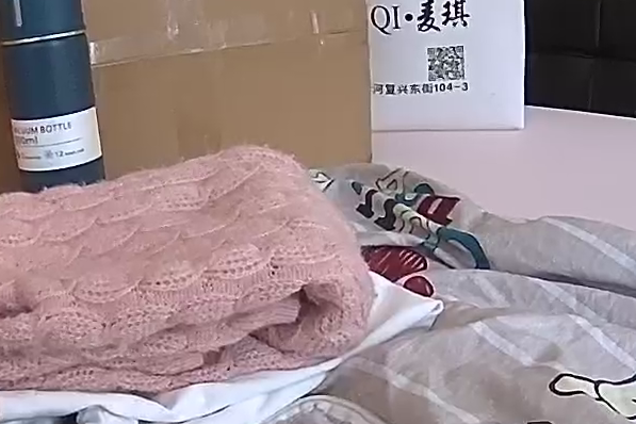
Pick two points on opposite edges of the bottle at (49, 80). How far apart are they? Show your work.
True span: about 6.5 cm
Endpoints: (6, 88), (92, 73)
Span in pixels = sqrt((92 - 6)^2 + (88 - 73)^2) = 87 px
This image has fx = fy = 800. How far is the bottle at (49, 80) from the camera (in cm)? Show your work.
Depth = focal length * true span / span in pixels = 800 * 6.5 / 87 = 59.8 cm
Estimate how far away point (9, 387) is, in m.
0.323
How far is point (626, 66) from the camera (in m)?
1.739
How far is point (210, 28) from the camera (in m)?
0.703
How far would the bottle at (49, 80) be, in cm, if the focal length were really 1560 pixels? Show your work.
Depth = focal length * true span / span in pixels = 1560 * 6.5 / 87 = 116.6 cm
